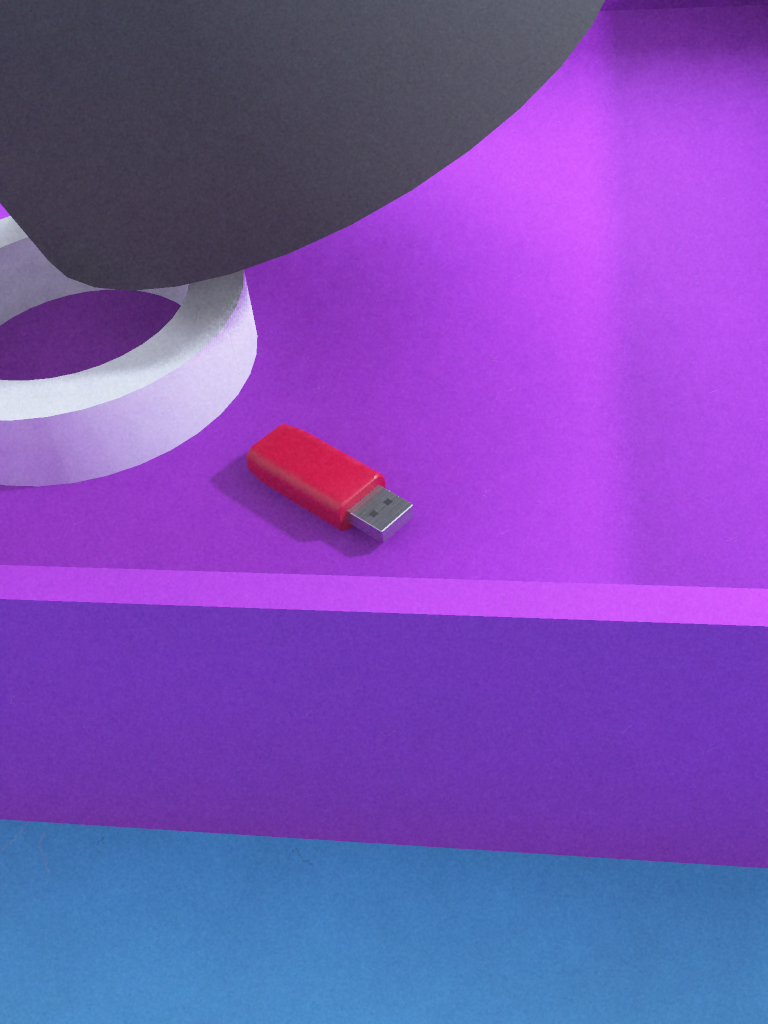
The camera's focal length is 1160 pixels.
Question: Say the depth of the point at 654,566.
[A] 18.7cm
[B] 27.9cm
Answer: B

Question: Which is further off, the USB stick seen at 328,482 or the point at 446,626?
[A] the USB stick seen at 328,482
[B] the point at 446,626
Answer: A

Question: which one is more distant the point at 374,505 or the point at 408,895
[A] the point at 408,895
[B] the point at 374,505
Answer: B

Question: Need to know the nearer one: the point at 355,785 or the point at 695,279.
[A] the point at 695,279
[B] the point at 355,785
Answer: B

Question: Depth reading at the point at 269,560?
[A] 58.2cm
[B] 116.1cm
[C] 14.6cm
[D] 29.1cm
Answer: D

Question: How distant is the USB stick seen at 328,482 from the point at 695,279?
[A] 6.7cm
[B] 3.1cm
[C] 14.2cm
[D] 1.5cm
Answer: C

